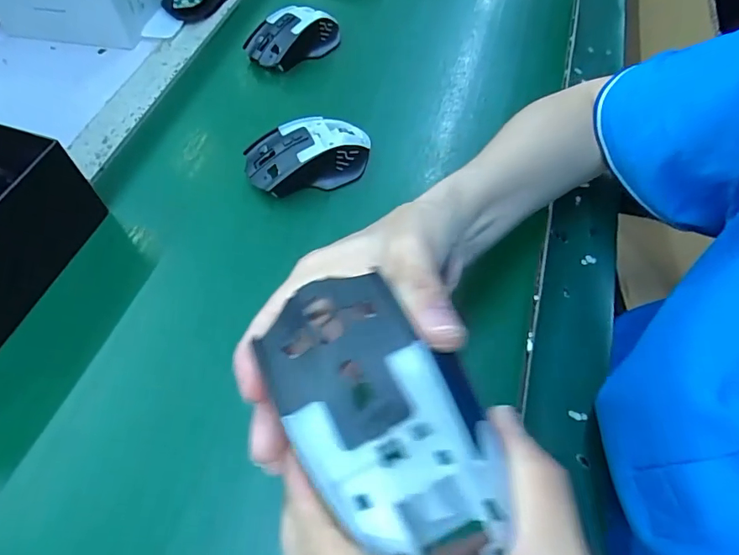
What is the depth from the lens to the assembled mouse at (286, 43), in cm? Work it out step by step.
Edges: (246, 56), (336, 20)
Physical span across the view ≈ 10.9 cm
Span in the image = √((336 − 246)² + (56 − 20)²) = 97 px
Focal length ≈ 470 px
Distance from the camera = focal length × physical span ÷ span in the image = 470 × 10.9 ÷ 97 = 52.8 cm
